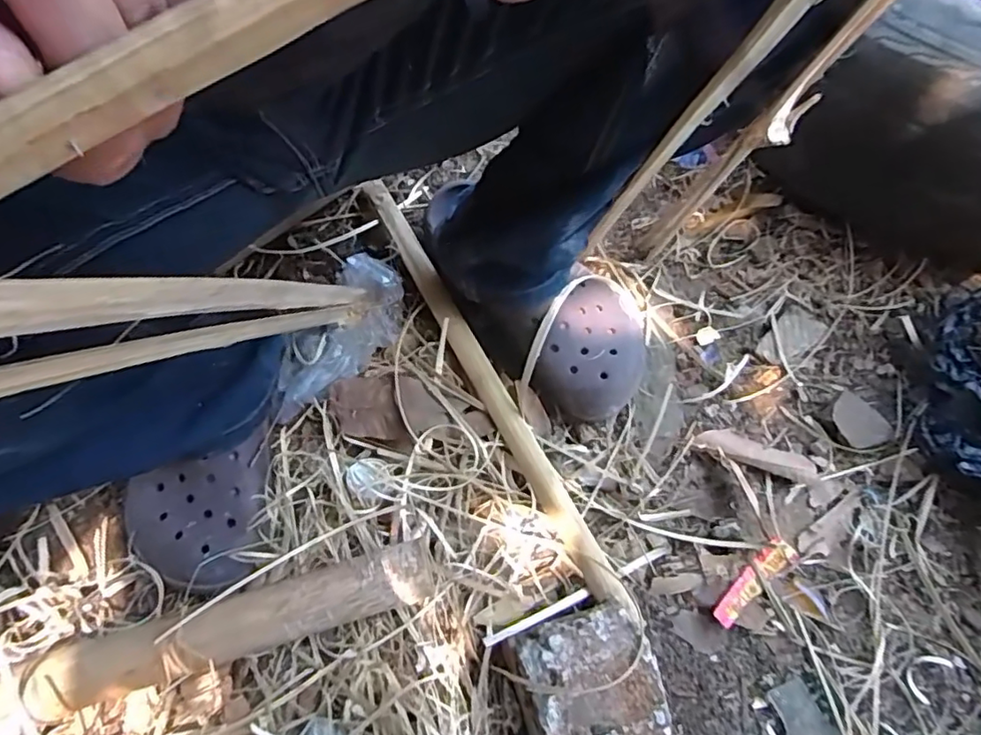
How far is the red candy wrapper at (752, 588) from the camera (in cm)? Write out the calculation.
Edge pixels: (788, 544), (716, 619)
Real span ≈ 8.3 cm
Span in pixels = √((788 - 716)² + (619 - 544)²) = 104 px
Focal length ≈ 600 px
Distance = focal length · real span / span in pixels = 600 · 8.3 / 104 = 47.9 cm
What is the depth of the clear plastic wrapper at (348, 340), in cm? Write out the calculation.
Edge pixels: (392, 268), (278, 423)
Real span ≈ 17.5 cm
Span in pixels = √((392 - 278)² + (423 - 268)²) = 192 px
Distance = focal length · real span / span in pixels = 600 · 17.5 / 192 = 54.7 cm
